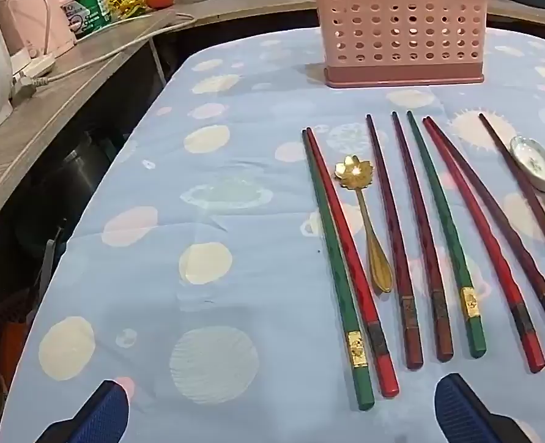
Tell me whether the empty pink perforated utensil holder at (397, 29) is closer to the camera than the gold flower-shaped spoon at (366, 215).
No
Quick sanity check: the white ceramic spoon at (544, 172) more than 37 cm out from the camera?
No
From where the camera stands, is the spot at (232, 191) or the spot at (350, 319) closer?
The spot at (350, 319)
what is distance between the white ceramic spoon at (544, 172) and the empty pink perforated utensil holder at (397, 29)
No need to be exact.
20 cm
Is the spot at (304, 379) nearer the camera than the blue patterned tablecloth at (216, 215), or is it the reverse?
The spot at (304, 379)
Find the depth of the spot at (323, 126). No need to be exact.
33 cm
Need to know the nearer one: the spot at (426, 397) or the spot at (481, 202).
The spot at (426, 397)
